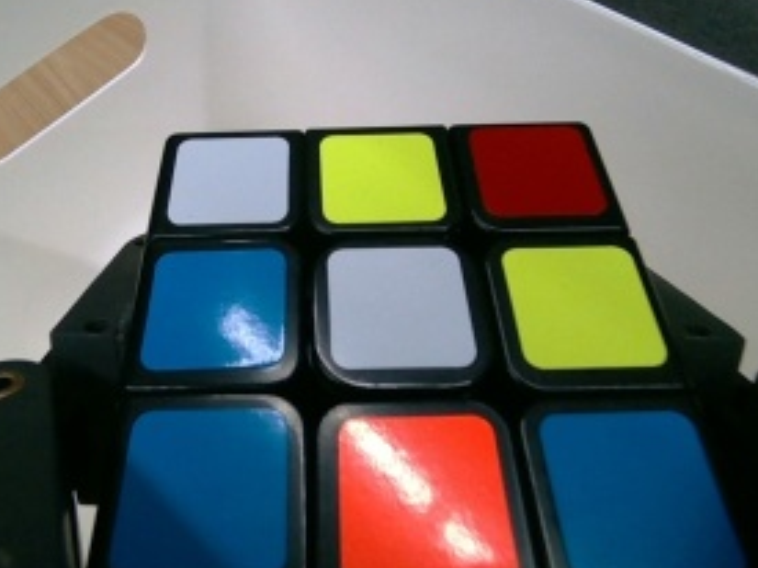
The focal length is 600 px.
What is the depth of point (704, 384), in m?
0.070
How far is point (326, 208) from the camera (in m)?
0.082
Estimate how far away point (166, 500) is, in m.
0.058
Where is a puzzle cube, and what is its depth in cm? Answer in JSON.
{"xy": [384, 346], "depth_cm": 7.0}
